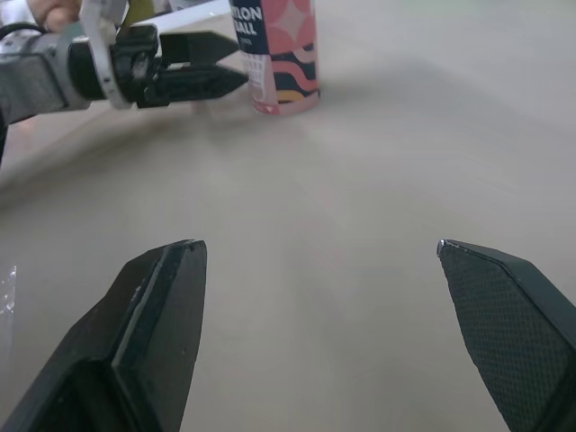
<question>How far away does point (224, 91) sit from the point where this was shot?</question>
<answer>Approximately 29.8 cm.</answer>
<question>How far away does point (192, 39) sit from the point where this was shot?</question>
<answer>Approximately 32.6 cm.</answer>
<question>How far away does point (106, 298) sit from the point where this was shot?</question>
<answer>Approximately 6.5 cm.</answer>
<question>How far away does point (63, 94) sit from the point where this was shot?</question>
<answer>Approximately 29.2 cm.</answer>
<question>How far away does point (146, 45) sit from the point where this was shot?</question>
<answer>Approximately 28.0 cm.</answer>
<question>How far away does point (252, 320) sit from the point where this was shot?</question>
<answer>Approximately 16.2 cm.</answer>
